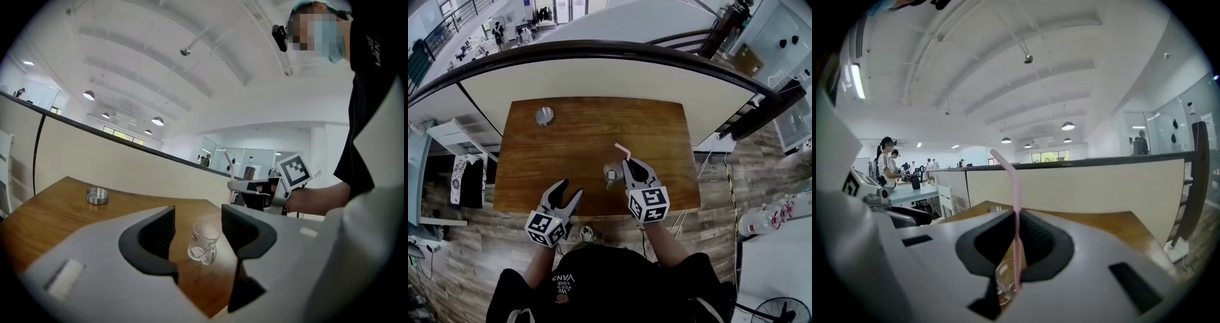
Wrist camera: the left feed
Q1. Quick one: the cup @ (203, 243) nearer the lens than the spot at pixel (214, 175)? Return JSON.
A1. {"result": true}

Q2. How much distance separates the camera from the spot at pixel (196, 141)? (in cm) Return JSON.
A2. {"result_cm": 390.0}

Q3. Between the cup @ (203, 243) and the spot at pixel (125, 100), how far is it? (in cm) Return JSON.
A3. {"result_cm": 620.5}

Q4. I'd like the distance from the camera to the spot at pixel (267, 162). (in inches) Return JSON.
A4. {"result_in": 123.2}

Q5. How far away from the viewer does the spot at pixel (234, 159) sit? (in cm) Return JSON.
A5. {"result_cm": 427.2}

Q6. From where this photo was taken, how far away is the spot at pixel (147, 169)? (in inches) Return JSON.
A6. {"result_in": 20.7}

